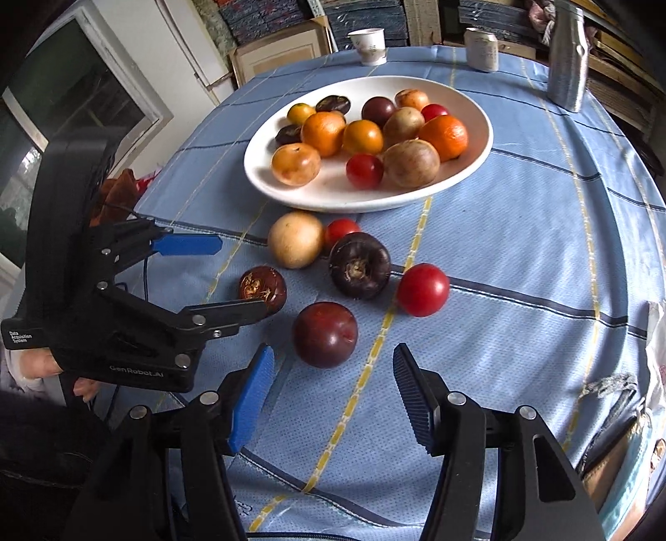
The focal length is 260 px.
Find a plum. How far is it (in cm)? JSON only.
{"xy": [326, 335], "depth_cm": 13.7}
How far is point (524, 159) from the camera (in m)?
0.186
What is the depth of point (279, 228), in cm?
18.4
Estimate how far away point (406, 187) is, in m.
0.185
